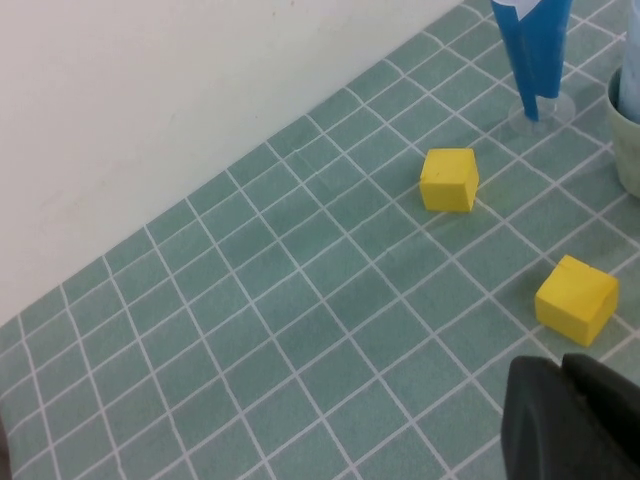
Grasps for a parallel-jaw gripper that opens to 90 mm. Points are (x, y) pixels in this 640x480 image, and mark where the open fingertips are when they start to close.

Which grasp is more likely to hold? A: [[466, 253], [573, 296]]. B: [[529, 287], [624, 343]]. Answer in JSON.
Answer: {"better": "B", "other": "finger_hits_object"}

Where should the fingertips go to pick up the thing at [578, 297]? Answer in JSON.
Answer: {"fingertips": [[545, 359], [612, 265]]}

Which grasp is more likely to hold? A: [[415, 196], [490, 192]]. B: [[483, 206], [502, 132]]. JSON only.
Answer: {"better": "A", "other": "blocked"}

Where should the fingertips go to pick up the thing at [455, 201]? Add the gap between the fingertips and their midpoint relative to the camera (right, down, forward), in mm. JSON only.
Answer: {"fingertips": [[417, 188], [490, 190]], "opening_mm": 59, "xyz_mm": [106, -47, 494]}

